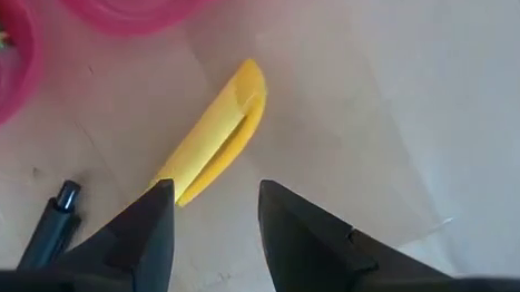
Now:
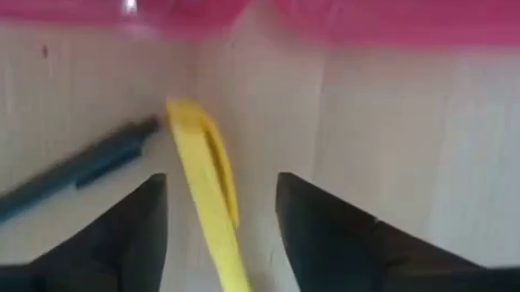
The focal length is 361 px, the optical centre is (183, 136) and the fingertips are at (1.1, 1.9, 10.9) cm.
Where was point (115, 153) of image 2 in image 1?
[54, 233]
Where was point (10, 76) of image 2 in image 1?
out of view
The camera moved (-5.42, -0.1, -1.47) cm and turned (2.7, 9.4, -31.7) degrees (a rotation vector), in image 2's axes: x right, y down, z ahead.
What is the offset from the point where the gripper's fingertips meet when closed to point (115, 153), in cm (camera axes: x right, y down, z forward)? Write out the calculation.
In image 1: (54, 233)
Lens distortion: small
Without the rotation = (54, 233) rotated by (-2.7, -9.4, 31.7) degrees = (-57, 152)
Disparity in x = -57 - 115 = -172 px
Pixels from centre = -57 - 183 = -240 px
Depth = (focal length * move right - pixels from centre * move ahead) / disparity = (361 * (-5.42) - (-240) * (-1.47)) / (-172) = (-1956.62 - 352.8) / (-172) = -2309.42 / (-172) = 13.4 cm
Right of the camera = (x - centre x) * depth / focal length = (115 - 183) * 13.4 / 361 = -2.5 cm
Down from the camera = (y - centre y) * depth / focal length = (153 - 136) * 13.4 / 361 = 0.6 cm
From the fingertips = (right, down, depth) - fingertips = (-2.5, 0.6, 13.4) - (1.1, 1.9, 10.9) = (-3.6, -1.3, 2.5) cm
Between the fingers? no
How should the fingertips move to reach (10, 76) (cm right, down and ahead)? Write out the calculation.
In image 1: out of view, so can't triangulate
Estimated depth ≈ 13.7 cm
Right of the camera = (x - centre x) * depth / focal length = (10 - 183) * 13.7 / 361 = -6.6 cm
Down from the camera = (y - centre y) * depth / focal length = (76 - 136) * 13.7 / 361 = -2.3 cm
From the fingertips = (right, down, depth) - fingertips = (-6.6, -2.3, 13.7) - (1.1, 1.9, 10.9) = (-7.7, -4.2, 2.8) cm
Between the fingers? no
